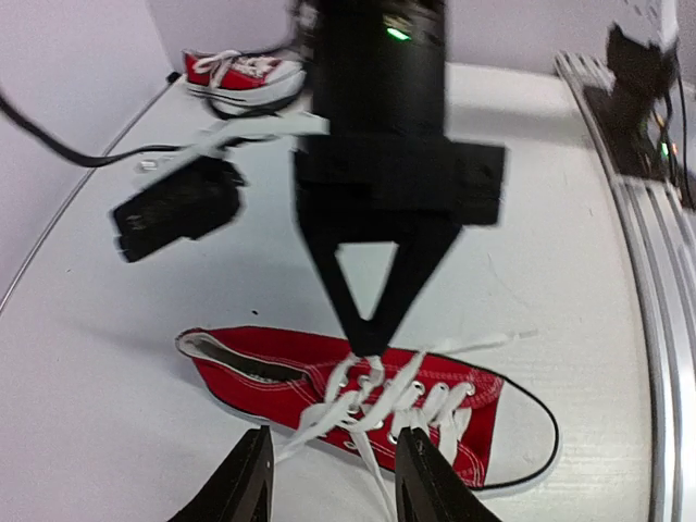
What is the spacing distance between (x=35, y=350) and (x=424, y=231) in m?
0.42

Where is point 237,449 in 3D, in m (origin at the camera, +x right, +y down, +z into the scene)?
(-0.024, 0.047, 0.078)

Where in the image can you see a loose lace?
(327, 418)

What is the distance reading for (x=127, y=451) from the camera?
0.24m

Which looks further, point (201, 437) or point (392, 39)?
point (201, 437)

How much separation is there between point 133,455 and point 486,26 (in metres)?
0.71

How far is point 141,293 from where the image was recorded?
1.087 feet

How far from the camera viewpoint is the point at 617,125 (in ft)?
1.18

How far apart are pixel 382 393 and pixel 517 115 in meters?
0.40

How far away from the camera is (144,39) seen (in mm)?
590

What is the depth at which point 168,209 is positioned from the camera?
4.97 inches

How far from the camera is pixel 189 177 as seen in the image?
0.409 feet

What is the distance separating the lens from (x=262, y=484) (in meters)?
0.08

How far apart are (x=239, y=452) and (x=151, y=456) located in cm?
23.1

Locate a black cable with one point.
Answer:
[65, 152]

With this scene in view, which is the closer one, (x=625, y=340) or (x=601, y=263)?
(x=625, y=340)

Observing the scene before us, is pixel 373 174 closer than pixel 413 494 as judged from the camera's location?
No

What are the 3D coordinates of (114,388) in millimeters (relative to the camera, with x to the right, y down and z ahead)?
(-199, 119, 273)

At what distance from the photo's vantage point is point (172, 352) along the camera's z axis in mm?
289
